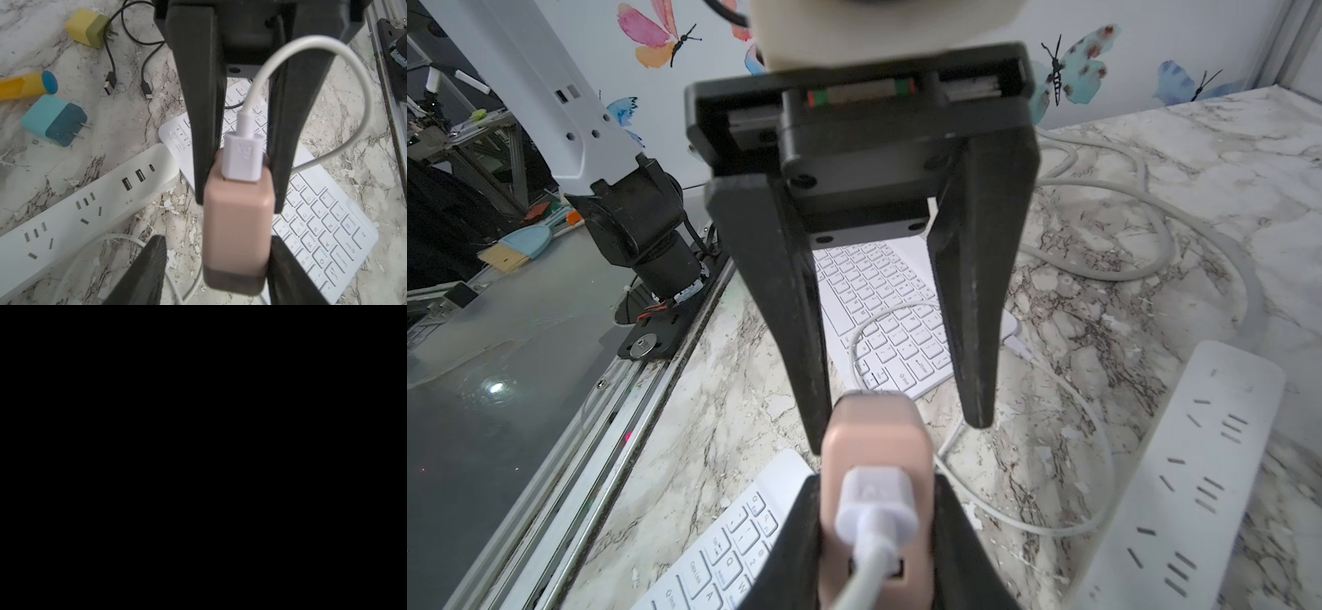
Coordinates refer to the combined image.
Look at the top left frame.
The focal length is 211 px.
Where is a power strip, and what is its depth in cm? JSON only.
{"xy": [55, 226], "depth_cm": 18.2}
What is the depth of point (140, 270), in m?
0.07
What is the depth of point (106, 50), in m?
0.31
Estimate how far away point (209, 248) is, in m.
0.07
